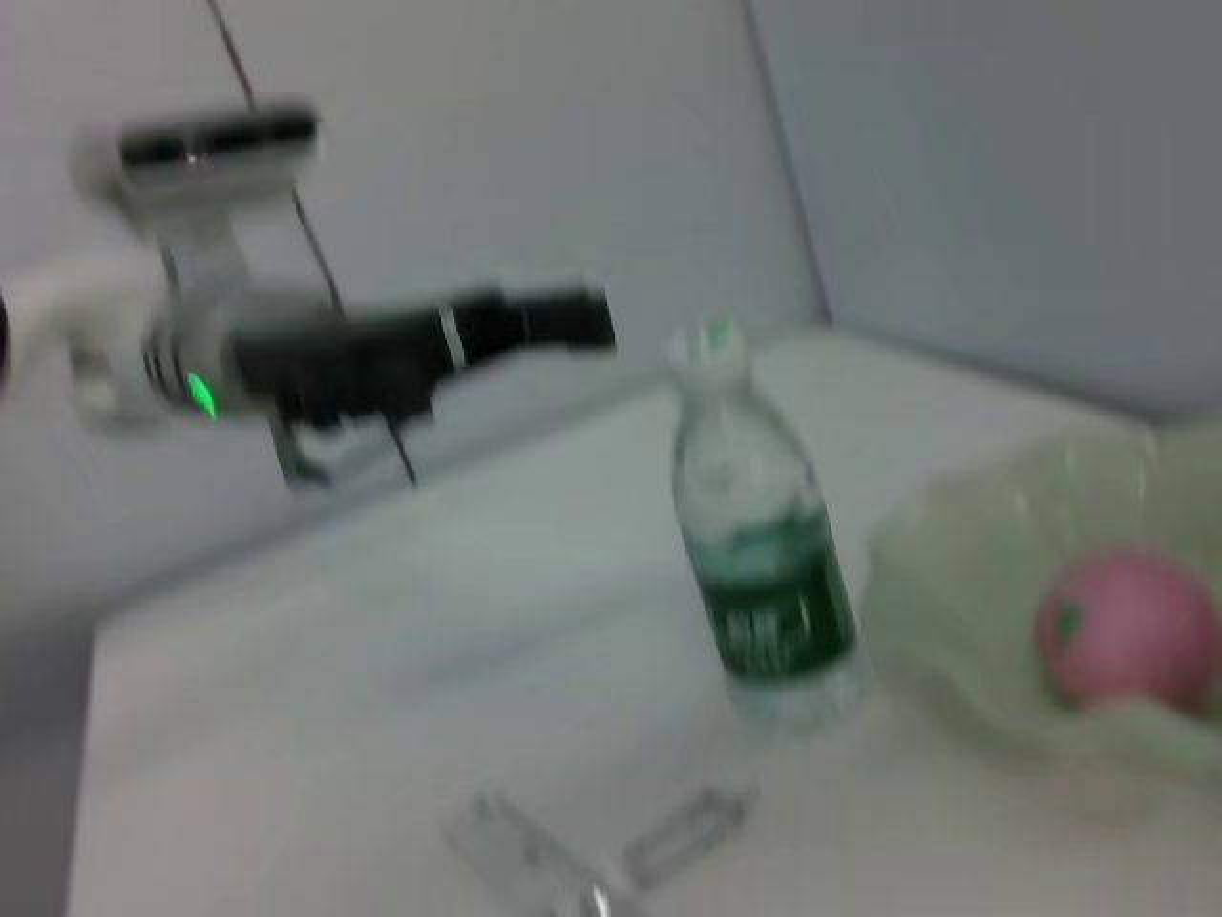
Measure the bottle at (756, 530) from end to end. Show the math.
Physical size ≈ 15.0 cm
Edge pixels: (695, 335), (806, 687)
Size in the image = √((806 - 695)² + (687 - 335)²) = 369 px
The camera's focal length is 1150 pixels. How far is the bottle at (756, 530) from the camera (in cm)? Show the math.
Distance from the camera = focal length × physical size / size in the image = 1150 × 15.0 / 369 = 46.7 cm
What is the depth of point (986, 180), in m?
0.69
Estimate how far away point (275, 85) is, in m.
0.76
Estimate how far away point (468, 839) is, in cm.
47.9
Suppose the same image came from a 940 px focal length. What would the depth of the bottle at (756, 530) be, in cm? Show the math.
Distance from the camera = focal length × physical size / size in the image = 940 × 15.0 / 369 = 38.2 cm
